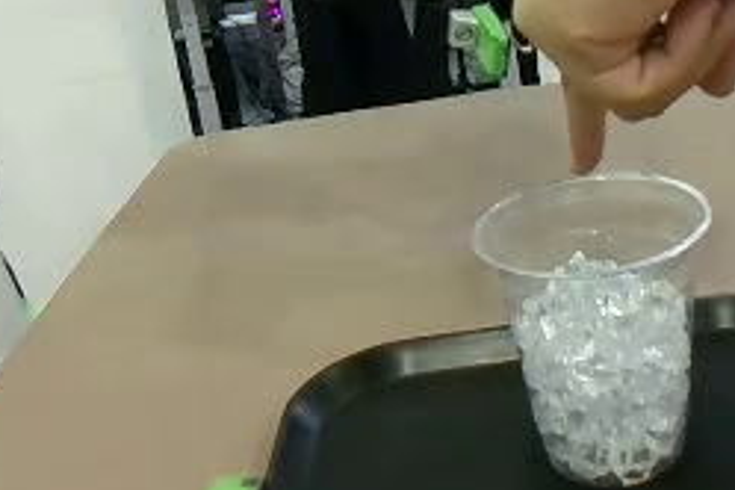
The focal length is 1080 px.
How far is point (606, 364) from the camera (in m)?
0.377
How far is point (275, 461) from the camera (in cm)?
43.6
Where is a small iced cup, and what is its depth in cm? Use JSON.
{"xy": [588, 255], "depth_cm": 40.5}
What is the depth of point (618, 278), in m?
0.369
